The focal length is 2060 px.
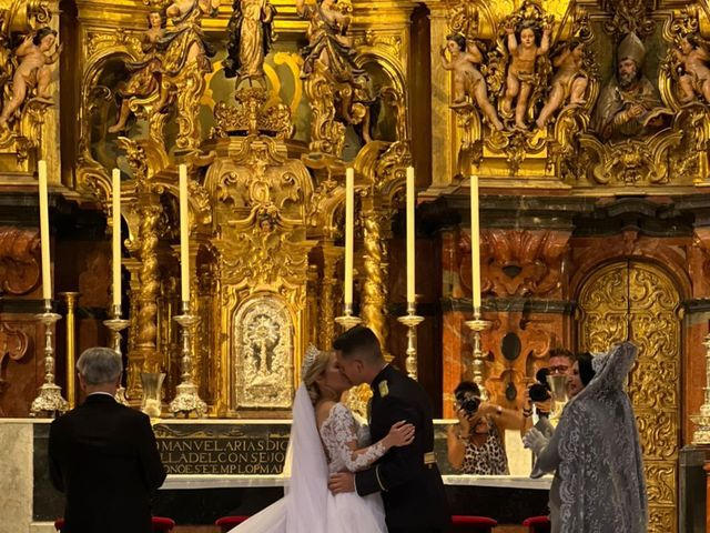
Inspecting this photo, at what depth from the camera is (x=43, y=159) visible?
14438 millimetres

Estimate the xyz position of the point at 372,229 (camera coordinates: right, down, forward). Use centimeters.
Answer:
(12, -25, 1380)

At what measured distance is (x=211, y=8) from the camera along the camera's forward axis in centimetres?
1400

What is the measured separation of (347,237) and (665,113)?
3183mm

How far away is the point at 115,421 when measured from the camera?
888 centimetres

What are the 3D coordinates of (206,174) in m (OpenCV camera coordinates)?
(-0.98, -0.61, 13.70)

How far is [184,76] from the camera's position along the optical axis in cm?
1386

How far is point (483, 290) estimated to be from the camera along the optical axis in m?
14.4

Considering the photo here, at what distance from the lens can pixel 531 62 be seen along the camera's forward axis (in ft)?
47.4

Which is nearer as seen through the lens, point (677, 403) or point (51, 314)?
point (51, 314)

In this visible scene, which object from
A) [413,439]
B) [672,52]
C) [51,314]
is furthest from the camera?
[672,52]

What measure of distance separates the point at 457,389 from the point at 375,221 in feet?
6.41

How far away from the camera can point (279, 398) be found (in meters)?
13.5

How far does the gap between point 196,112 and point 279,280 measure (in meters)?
1.32

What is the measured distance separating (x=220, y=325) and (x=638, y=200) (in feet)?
10.6

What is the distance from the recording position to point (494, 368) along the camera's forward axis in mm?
14344

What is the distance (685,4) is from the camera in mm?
15180

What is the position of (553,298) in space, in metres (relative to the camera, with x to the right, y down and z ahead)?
(1.39, 0.22, 14.50)

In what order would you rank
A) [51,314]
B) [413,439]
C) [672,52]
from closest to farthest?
[413,439]
[51,314]
[672,52]

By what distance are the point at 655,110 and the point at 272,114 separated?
2.88 metres

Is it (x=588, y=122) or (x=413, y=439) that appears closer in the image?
(x=413, y=439)

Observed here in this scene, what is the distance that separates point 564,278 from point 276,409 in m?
2.47

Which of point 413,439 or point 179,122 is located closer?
point 413,439
